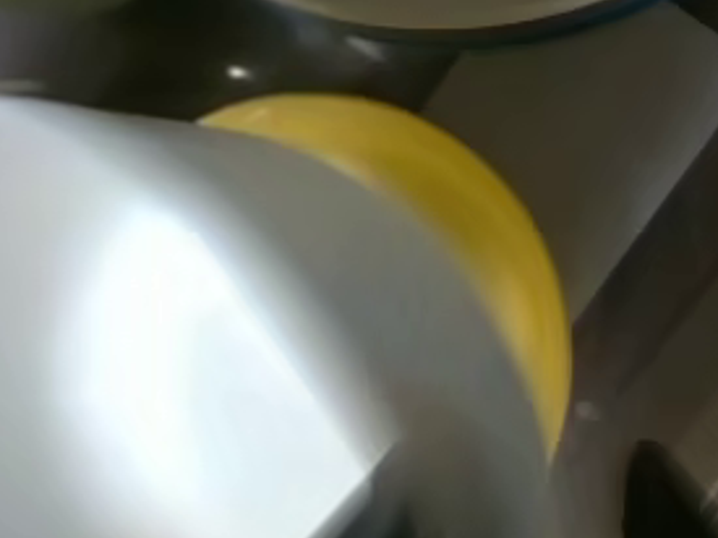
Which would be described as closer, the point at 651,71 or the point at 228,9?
the point at 651,71

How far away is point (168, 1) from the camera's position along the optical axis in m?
0.263

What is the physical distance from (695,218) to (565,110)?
0.048 metres

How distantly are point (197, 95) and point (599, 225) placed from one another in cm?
12.6

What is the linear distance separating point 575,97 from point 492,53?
0.027 m

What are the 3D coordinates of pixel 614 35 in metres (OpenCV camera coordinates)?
(0.072, -0.066, 0.227)

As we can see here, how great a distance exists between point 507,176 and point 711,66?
0.066 metres

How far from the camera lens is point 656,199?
0.753 feet

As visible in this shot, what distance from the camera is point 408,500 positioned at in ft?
0.298

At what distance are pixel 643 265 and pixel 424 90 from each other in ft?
0.266

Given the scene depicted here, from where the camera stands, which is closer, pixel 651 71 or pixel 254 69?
pixel 651 71

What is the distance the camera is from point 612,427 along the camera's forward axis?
0.239 m

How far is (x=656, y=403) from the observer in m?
0.236

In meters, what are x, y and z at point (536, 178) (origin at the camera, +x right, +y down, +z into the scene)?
(0.051, -0.026, 0.238)

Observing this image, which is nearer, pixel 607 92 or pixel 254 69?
pixel 607 92

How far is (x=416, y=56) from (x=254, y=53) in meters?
0.049

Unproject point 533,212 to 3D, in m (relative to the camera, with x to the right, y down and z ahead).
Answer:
(0.050, -0.016, 0.239)

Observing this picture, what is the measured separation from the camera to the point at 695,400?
9.17 inches

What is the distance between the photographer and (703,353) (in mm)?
231

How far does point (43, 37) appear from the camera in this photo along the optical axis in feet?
0.900

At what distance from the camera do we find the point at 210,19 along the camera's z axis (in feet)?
0.852
